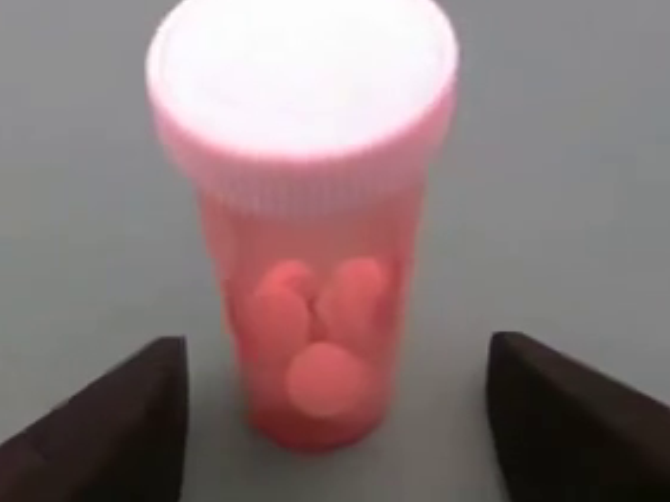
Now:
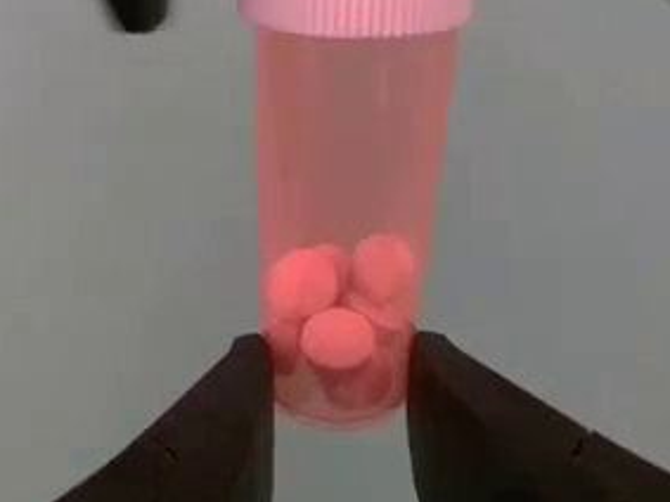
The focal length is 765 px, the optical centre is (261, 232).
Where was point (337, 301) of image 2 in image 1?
moved
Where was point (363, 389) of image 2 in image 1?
moved
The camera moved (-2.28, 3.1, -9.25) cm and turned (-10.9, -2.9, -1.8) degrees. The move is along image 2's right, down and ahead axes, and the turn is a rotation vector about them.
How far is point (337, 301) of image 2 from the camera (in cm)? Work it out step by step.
In image 1: it moved, so can't triangulate
Estimated depth ≈ 9.2 cm
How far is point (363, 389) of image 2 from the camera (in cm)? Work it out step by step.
In image 1: it moved, so can't triangulate
Estimated depth ≈ 9.5 cm
